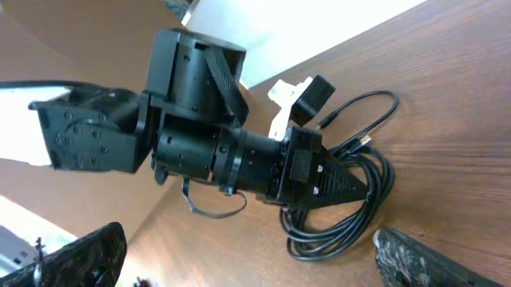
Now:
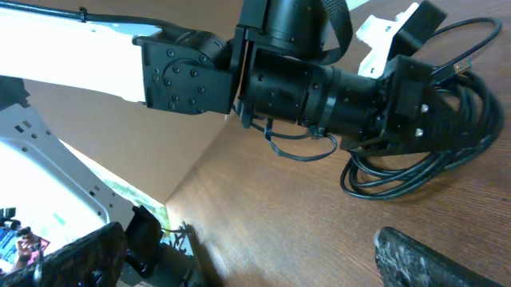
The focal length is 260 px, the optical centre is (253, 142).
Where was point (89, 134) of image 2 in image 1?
[32, 184]
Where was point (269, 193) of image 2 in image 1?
[227, 239]
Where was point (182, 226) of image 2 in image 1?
[136, 283]
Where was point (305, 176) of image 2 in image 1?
[261, 221]
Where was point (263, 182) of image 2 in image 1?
[222, 229]
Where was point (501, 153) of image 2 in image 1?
[417, 194]
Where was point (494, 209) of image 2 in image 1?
hidden
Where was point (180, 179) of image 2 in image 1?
[135, 229]
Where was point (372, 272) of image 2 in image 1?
out of view
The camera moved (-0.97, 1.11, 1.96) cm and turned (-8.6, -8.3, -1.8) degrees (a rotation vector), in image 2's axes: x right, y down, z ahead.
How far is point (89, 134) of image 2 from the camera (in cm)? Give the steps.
In image 1: (32, 184)
Lens distortion: small
Without the rotation = (32, 184) rotated by (8.6, 8.3, 1.8) degrees = (91, 137)
Parallax in y = 137 − 134 = 3 px, too small to triangulate
Estimated depth ≈ 81.7 cm
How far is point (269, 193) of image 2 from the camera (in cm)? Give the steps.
In image 1: (227, 239)
Lens distortion: small
Without the rotation = (227, 239) rotated by (8.6, 8.3, 1.8) degrees = (263, 196)
Parallax in x = 263 − 269 = -6 px, too small to triangulate
Estimated depth ≈ 44.3 cm
